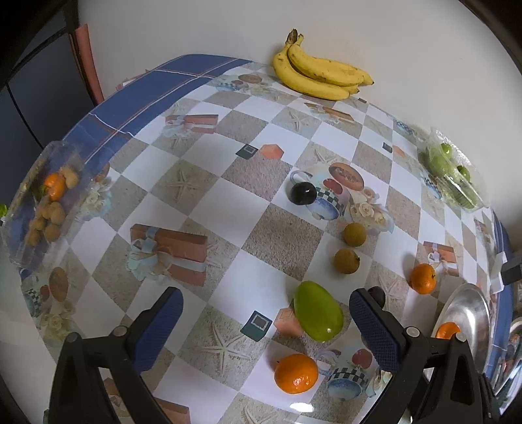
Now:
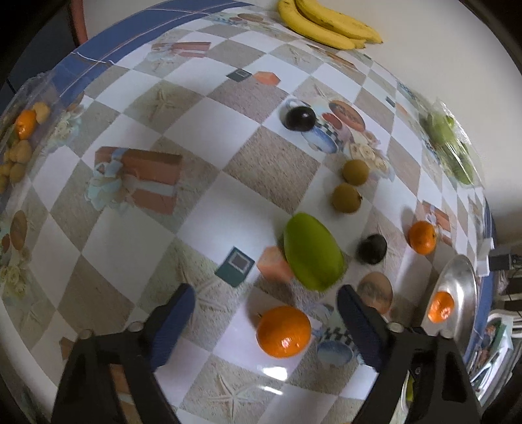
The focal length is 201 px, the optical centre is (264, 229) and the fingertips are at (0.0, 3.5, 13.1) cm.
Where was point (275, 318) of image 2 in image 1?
[289, 362]
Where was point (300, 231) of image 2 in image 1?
[305, 294]
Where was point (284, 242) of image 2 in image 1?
[294, 304]
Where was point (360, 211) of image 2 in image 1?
[360, 269]
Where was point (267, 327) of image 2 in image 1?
[282, 370]
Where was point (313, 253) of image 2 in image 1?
[315, 313]
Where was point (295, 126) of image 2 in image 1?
[300, 200]
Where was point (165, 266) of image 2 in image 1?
[200, 326]
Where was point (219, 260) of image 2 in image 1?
[243, 321]
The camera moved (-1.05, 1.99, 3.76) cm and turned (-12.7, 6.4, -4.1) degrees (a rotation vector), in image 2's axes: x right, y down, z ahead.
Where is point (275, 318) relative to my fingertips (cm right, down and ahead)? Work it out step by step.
In image 1: (289, 362)
Lens distortion: too large to triangulate
Estimated depth ~ 11.6 cm
Right of the camera ~ 0.7 cm
Down from the camera ~ 5.5 cm
Offset = (right, down, depth) - fingertips = (0.7, 5.5, 11.6) - (0.0, 3.5, 13.1) = (0.7, 2.0, -1.5) cm
Would closing now pinch that exact spot? maybe
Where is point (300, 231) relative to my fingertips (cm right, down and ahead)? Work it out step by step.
In image 1: (305, 294)
Lens distortion: small
Without the rotation = (305, 294) rotated by (12.7, -6.4, 4.1) degrees = (278, 249)
Shift in x = 278 - 300 = -22 px
Pixels from centre = 278 - 264 = 14 px
Depth = (focal length * move right - pixels from centre * move ahead) / shift = (201 * (-1.05) - 14 * 3.76) / (-22) = (-211.05 - 52.64) / (-22) = -263.69 / (-22) = 12.0 cm
Right of the camera = (x - centre x) * depth / focal length = (300 - 264) * 12.0 / 201 = 2.1 cm
Down from the camera = (y - centre y) * depth / focal length = (231 - 229) * 12.0 / 201 = 0.1 cm
Offset = (right, down, depth) - fingertips = (2.1, 0.1, 12.0) - (0.0, 3.5, 13.1) = (2.1, -3.4, -1.1) cm
Would closing now pinch that exact spot? no
